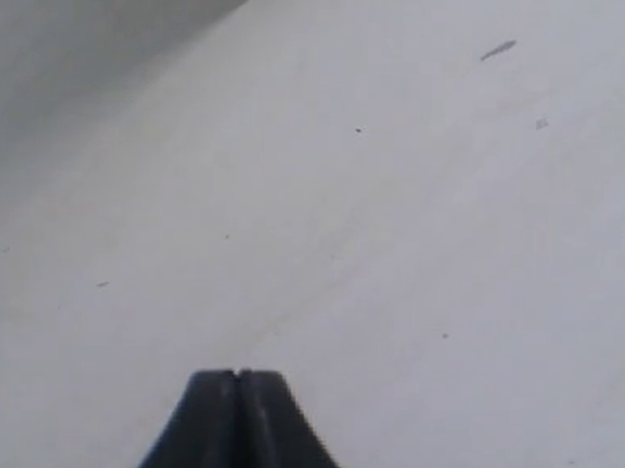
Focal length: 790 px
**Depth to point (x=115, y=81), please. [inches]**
10.4

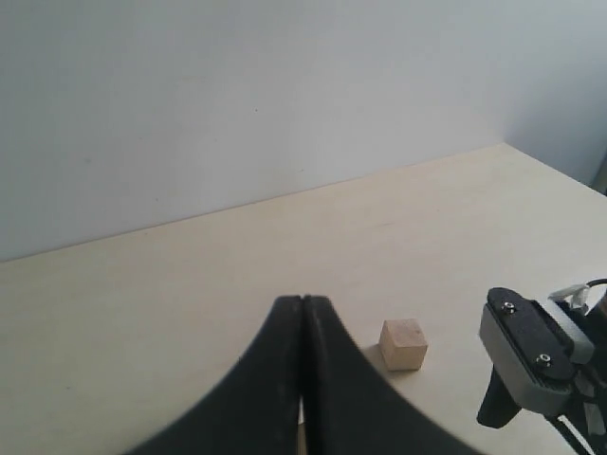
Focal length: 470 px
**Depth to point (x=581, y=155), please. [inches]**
50.5

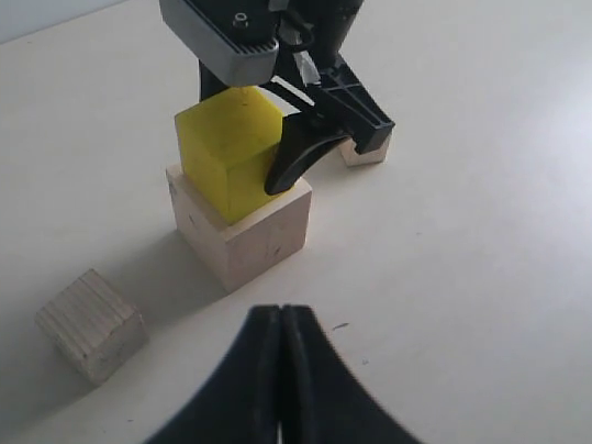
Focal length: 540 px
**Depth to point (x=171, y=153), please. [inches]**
20.1

